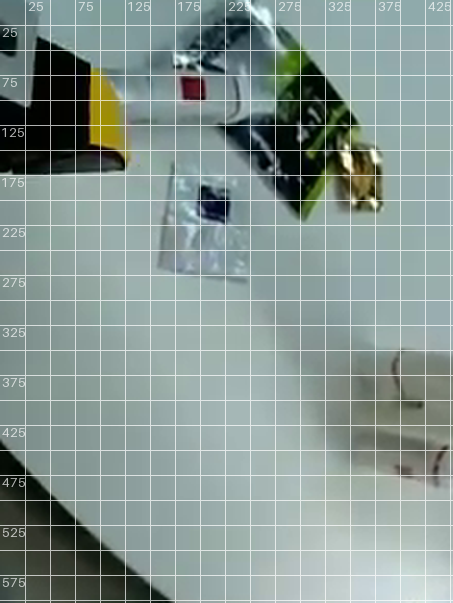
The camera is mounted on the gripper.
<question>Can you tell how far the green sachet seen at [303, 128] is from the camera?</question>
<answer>30.6 cm</answer>
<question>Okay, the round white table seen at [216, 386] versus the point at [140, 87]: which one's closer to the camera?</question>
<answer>the point at [140, 87]</answer>
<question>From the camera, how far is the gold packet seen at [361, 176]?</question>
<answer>34.9 cm</answer>
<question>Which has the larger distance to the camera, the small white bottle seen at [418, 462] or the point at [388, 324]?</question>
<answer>the point at [388, 324]</answer>
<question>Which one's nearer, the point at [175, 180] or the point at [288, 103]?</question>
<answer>the point at [175, 180]</answer>
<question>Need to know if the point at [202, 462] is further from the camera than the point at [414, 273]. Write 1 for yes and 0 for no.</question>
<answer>0</answer>
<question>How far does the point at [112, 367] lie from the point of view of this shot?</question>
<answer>22.2 cm</answer>
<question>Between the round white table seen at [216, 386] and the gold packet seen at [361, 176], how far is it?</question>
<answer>21.6 cm</answer>
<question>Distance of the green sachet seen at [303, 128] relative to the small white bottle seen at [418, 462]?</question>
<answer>26.7 cm</answer>
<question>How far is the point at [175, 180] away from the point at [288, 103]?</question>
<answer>11.5 cm</answer>
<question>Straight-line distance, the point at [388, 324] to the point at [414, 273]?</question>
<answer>7.2 cm</answer>
